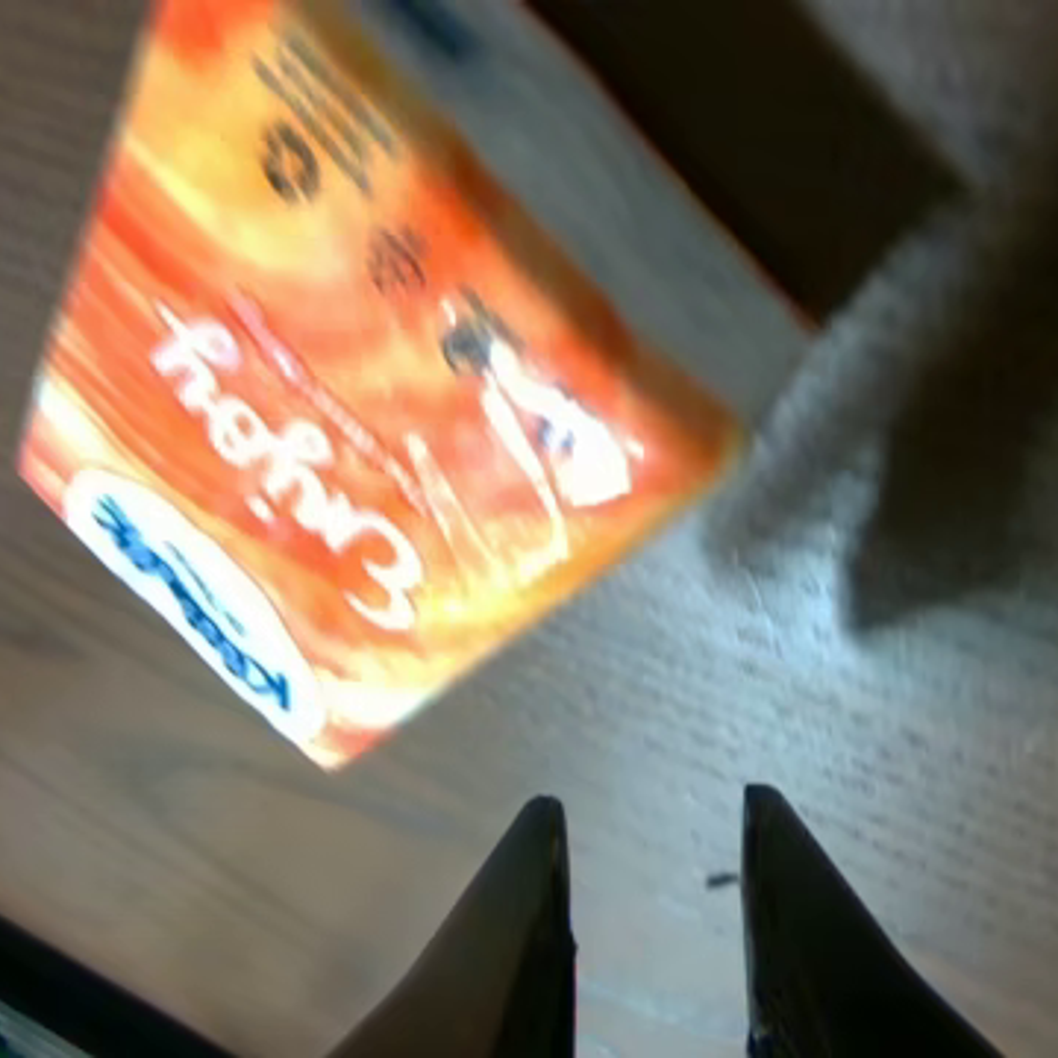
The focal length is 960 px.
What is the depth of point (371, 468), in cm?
7.4
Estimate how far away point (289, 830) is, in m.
0.190
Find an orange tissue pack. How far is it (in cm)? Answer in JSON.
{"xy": [365, 430], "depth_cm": 7.1}
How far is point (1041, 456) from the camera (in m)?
0.083
